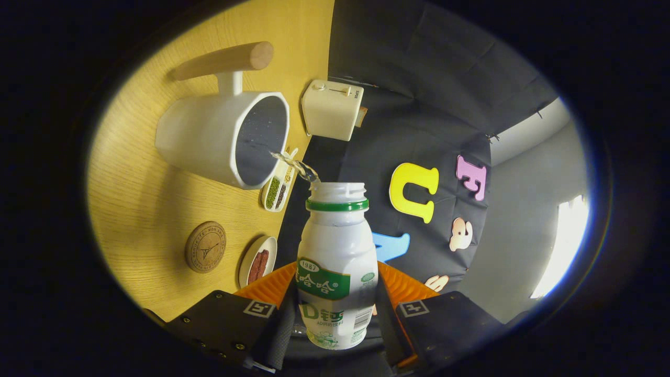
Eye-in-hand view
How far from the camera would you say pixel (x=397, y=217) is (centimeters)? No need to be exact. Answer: 73
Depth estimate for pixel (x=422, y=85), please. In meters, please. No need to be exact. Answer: 0.59
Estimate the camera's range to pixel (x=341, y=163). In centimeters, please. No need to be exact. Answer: 73
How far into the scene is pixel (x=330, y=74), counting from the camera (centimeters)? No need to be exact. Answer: 64
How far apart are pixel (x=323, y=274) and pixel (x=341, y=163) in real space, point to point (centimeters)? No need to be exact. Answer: 68
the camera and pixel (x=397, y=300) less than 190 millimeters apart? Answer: Yep.
